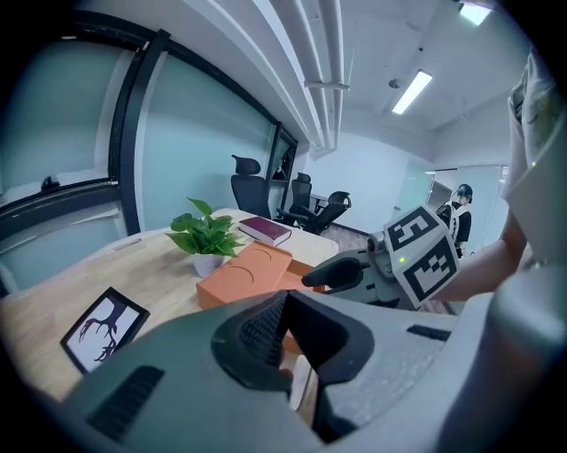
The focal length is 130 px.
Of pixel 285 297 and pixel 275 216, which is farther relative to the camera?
pixel 275 216

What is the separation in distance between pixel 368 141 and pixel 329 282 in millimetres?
4065

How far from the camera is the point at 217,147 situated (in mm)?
1023

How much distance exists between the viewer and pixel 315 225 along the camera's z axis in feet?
4.783

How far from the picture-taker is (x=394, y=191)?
2.902 meters

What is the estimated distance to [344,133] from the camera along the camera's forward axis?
2951mm

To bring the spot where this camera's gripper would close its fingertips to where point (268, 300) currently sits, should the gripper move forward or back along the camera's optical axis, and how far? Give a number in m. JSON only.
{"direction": "back", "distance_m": 0.021}

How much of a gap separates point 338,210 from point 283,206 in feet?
6.001

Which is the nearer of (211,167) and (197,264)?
(197,264)

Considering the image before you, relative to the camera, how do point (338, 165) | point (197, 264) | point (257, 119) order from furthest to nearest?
point (338, 165), point (257, 119), point (197, 264)

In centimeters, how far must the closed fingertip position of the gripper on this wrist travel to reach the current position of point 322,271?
11.0

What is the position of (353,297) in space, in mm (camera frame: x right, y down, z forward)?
(76, 80, 128)

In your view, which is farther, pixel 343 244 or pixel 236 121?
pixel 343 244

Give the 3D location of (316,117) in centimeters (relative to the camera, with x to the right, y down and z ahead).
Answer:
(48.7, -165.0, 167.7)

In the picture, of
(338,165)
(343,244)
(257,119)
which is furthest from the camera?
(338,165)

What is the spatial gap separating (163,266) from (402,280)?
1.738 feet

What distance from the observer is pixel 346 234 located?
11.085 feet

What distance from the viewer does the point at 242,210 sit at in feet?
3.251

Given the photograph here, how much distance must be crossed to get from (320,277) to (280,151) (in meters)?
2.598

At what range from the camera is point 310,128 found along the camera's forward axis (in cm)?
211.3

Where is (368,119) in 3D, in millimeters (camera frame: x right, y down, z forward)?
(2222, -2817, 2617)

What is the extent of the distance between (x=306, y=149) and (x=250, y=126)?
62.14 inches

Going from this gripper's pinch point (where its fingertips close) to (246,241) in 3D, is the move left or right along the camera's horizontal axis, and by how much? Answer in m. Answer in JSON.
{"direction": "left", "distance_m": 0.176}

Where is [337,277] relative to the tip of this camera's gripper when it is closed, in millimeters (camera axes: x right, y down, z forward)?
(79, 32, 93)

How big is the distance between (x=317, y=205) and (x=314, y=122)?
1.591 m

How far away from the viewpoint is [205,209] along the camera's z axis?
34.8 centimetres

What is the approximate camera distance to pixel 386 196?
3003 millimetres
